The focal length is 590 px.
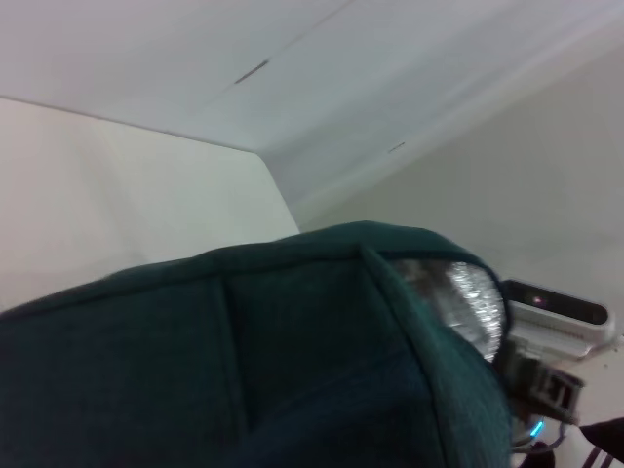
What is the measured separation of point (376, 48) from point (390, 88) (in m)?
0.168

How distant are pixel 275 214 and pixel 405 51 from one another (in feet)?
0.918

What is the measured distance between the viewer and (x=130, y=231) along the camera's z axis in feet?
1.748

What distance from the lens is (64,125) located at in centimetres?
52.0

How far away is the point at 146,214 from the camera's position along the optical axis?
56.6 centimetres

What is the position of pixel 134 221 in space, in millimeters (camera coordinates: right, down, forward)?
(-157, -14, 544)

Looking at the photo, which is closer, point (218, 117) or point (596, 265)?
point (218, 117)

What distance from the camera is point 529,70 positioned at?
44.69 inches

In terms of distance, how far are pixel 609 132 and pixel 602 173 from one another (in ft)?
0.297

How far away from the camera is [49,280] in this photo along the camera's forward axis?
42.5 cm

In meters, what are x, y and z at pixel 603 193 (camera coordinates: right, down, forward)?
(0.666, -0.097, 1.345)

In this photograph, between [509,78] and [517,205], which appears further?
[517,205]

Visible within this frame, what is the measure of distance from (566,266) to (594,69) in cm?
44.5

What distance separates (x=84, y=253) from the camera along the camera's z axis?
469 millimetres

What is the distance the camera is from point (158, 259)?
0.554 meters

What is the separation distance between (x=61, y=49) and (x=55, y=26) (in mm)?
29

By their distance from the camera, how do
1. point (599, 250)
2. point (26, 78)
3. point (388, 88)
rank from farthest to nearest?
point (599, 250), point (388, 88), point (26, 78)

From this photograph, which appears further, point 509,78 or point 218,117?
point 509,78

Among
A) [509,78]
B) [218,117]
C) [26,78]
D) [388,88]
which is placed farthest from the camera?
[509,78]

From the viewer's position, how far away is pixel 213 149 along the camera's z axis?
76.2 cm

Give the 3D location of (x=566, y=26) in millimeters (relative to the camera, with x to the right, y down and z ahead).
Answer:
(417, -337, 960)

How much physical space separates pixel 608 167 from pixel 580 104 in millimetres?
152

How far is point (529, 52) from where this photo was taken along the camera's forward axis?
1005mm
